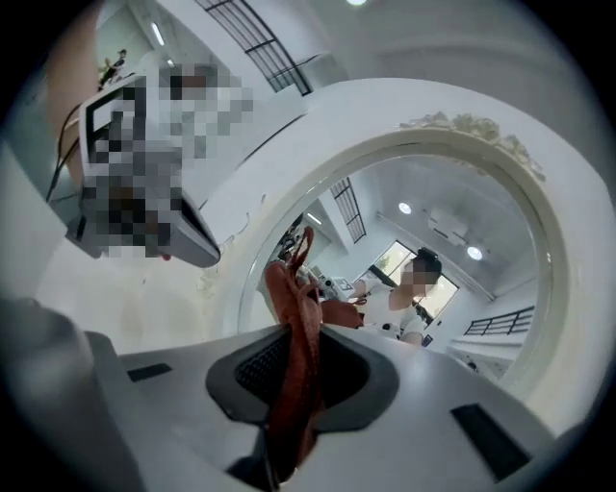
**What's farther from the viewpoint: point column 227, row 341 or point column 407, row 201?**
Point column 407, row 201.

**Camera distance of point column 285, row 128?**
0.89m.

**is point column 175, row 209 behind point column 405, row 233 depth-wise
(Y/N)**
N.

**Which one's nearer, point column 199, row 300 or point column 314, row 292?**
Point column 314, row 292.

